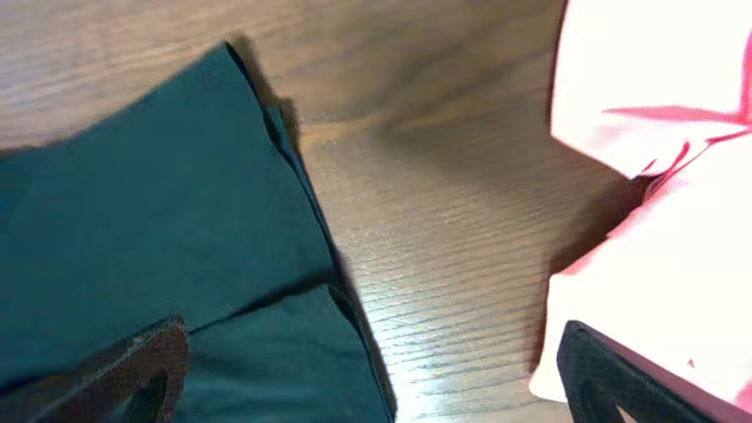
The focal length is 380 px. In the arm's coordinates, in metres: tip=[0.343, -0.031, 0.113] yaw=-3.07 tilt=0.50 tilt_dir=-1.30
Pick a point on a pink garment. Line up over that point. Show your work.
Pink garment: at (651, 112)
Where the gripper would land: (397, 284)
Error right in the image ≈ 0.134 m
Error up in the image ≈ 0.093 m
Image right, in the arm's axes = (cos(yaw), sin(yaw)) = (cos(-3.07), sin(-3.07)) = (-0.997, -0.072)
Image up, in the arm's axes = (-sin(yaw), cos(yaw)) = (0.072, -0.997)
Move = error right · image right + error up · image up = 0.134 · (-0.997, -0.072) + 0.093 · (0.072, -0.997) = (-0.127, -0.102) m
New position = tip + move = (0.343, -0.031) + (-0.127, -0.102) = (0.216, -0.133) m
Length of the move = √((-0.127)² + (-0.102)²) = 0.163 m
Already lined up (within 0.02 m)? 0.163 ≥ 0.02, so no
